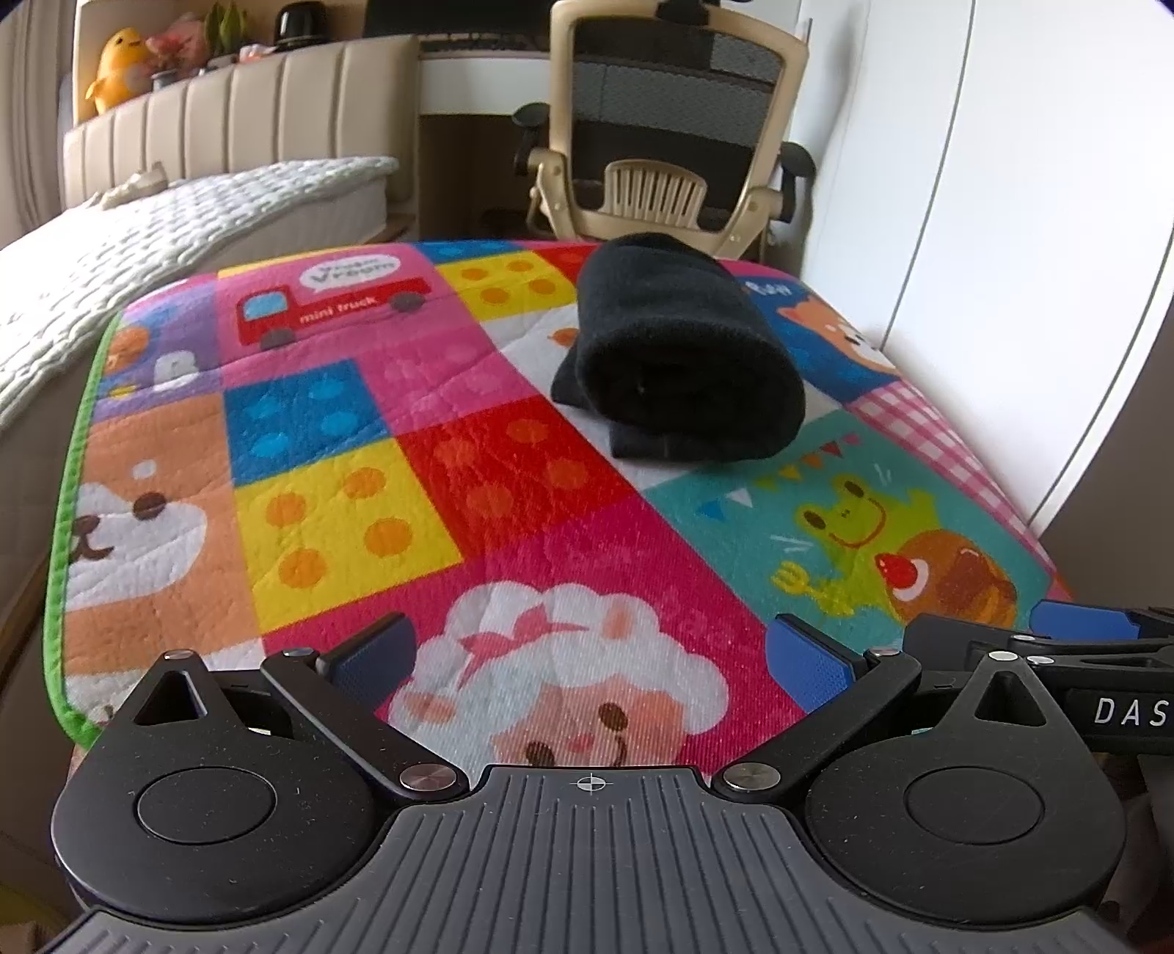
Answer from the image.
A grasp on the black garment near 679,353 requires a jaw opening of about 0.12 meters.
The black garment near 679,353 appears at a camera distance of 0.26 meters.
From the lens, the colourful mat near 470,470 is about 0.27 meters away.
